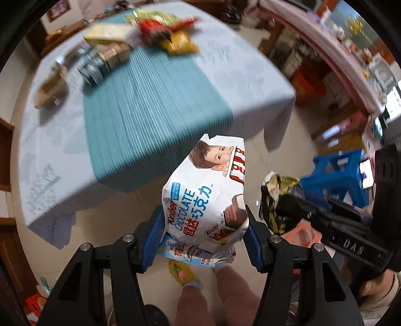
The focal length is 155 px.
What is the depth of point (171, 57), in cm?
24.3
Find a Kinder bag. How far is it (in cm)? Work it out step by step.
Location: (208, 196)
Edge pixels: (161, 197), (244, 204)
Size in pixels = sqrt((244 - 161)**2 + (204 - 197)**2) = 83 px
Real size ~ 5.4 cm
Distance = focal length * real size / size in pixels = 155 * 5.4 / 83 = 10.1 cm
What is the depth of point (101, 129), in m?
0.199
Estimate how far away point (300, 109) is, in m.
1.062
